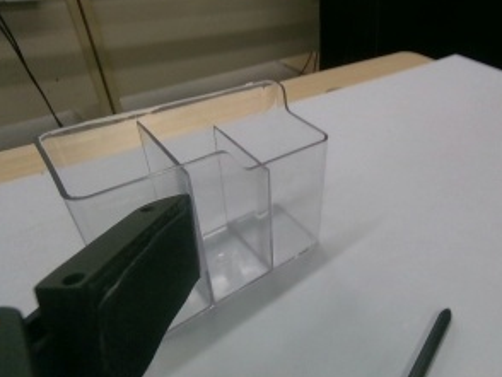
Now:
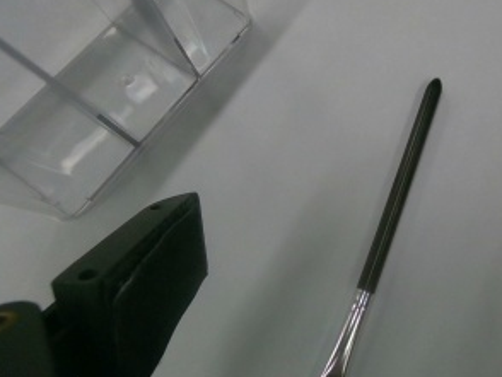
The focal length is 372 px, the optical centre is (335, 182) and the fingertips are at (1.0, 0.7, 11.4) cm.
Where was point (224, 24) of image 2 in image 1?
[297, 241]
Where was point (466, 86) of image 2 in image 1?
[473, 322]
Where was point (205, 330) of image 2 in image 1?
out of view
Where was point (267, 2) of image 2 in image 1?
[333, 233]
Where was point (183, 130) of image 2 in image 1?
[248, 303]
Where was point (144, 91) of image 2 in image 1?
[231, 269]
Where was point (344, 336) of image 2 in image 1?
out of view
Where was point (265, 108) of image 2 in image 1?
[312, 302]
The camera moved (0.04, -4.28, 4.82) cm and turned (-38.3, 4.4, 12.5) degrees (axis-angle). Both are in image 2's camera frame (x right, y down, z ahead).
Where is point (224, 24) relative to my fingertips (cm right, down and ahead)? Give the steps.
Match in image 1: (297, 241)
Lens distortion: small
Without the rotation = (297, 241) rotated by (38.3, -4.4, -12.5) degrees = (245, -13)
Disparity in y = -13 − 24 = -37 px
Pixels from centre = -13 − 182 = -195 px
Depth = (focal length × move down − pixels from centre × move ahead) ÷ disparity = (372 × (-4.28) − (-195) × 4.82) ÷ (-37) = (-1592.16 − (-939.9)) ÷ (-37) = -652.26 ÷ (-37) = 17.6 cm
Right of the camera = (x − centre x) × depth ÷ focal length = (224 − 335) × 17.6 ÷ 372 = -5.3 cm
Down from the camera = (y − centre y) × depth ÷ focal length = (24 − 182) × 17.6 ÷ 372 = -7.5 cm
Offset = (right, down, depth) − fingertips = (-5.3, -7.5, 17.6) − (1.0, 0.7, 11.4) = (-6.3, -8.2, 6.2) cm
Would closing now pinch that exact spot? no
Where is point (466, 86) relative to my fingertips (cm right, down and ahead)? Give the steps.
Match in image 1: (473, 322)
Lens distortion: small
Without the rotation = (473, 322) rotated by (38.3, -4.4, -12.5) degrees = (440, 35)
Disparity in y = 35 − 86 = -51 px
Pixels from centre = 35 − 182 = -147 px
Depth = (focal length × move down − pixels from centre × move ahead) ÷ disparity = (372 × (-4.28) − (-147) × 4.82) ÷ (-51) = (-1592.16 − (-708.54)) ÷ (-51) = -883.62 ÷ (-51) = 17.3 cm
Right of the camera = (x − centre x) × depth ÷ focal length = (466 − 335) × 17.3 ÷ 372 = 6.1 cm
Down from the camera = (y − centre y) × depth ÷ focal length = (86 − 182) × 17.3 ÷ 372 = -4.5 cm
Offset = (right, down, depth) − fingertips = (6.1, -4.5, 17.3) − (1.0, 0.7, 11.4) = (5.1, -5.2, 5.9) cm
Would closing now pinch that exact spot? no
